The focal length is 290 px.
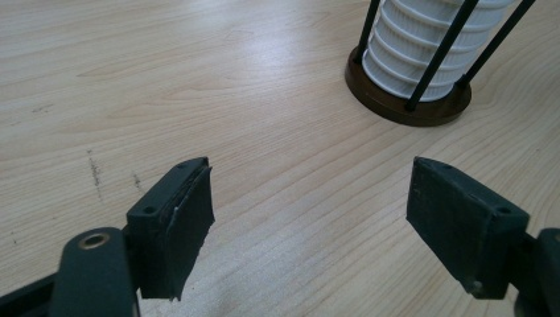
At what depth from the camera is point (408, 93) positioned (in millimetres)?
221

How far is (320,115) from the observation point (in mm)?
223

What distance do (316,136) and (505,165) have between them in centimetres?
14.1

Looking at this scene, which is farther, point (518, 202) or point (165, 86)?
point (165, 86)

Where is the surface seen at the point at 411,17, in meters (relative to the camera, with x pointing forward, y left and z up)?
(0.186, -0.086, 0.092)

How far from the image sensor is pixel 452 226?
0.260 ft

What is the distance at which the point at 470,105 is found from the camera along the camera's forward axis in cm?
24.8

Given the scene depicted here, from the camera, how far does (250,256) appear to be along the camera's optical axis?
15.5 centimetres

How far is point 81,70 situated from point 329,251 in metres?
0.235

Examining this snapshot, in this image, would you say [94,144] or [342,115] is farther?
[342,115]

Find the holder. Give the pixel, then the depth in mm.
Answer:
(410,105), 215 mm

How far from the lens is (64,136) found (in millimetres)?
190

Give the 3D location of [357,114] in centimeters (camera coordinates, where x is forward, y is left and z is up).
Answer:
(22.8, -6.1, 3.5)

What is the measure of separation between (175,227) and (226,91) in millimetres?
175

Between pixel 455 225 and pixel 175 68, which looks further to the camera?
pixel 175 68

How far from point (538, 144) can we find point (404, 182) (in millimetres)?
130

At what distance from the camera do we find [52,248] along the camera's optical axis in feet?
0.485

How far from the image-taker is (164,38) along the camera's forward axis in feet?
0.866
